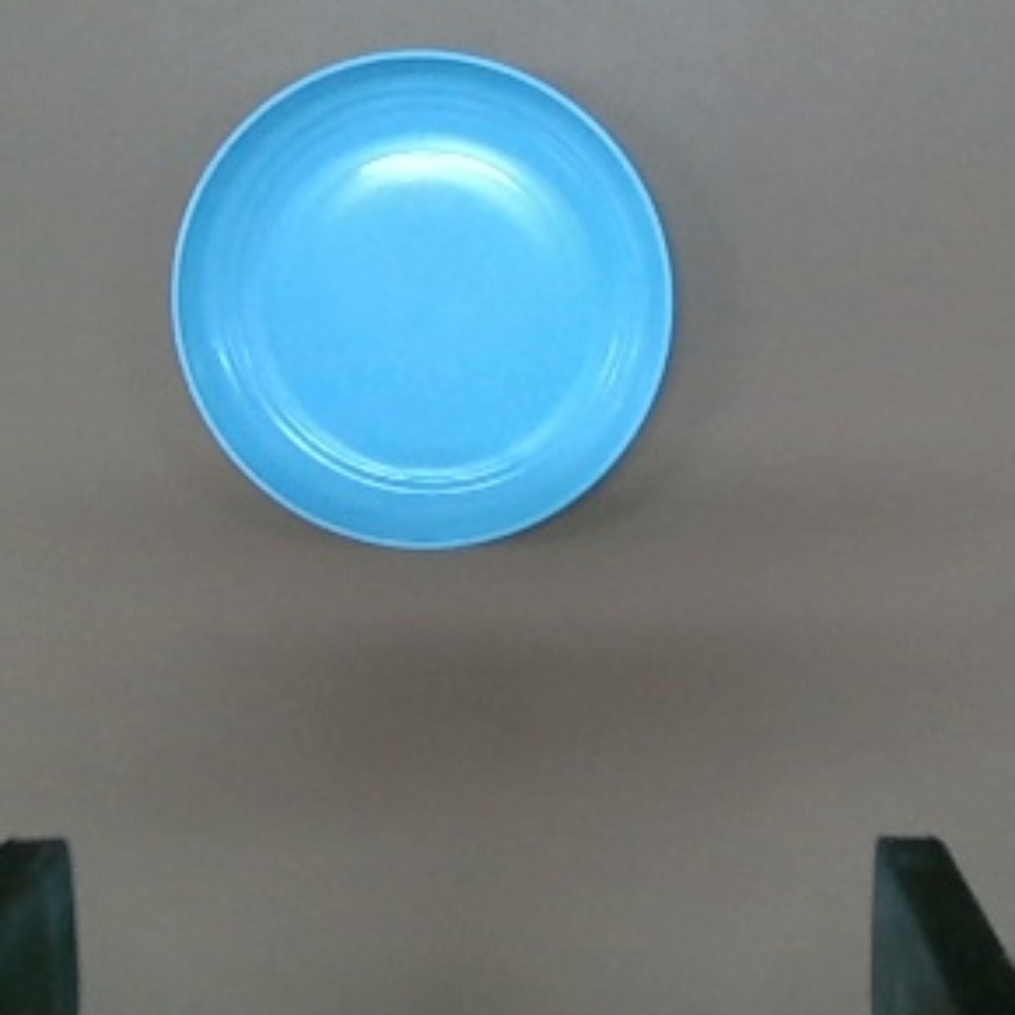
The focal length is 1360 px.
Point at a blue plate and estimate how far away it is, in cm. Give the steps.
Position in the image: (425, 253)
Opposite edges: (173, 301), (670, 301)
Apparent span = 670 - 173 = 497 px
True span ~ 19.6 cm
Distance = focal length * true span / apparent span = 1360 * 19.6 / 497 = 53.6 cm
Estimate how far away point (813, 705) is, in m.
0.583
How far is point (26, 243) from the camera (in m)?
0.556
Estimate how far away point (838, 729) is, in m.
0.584
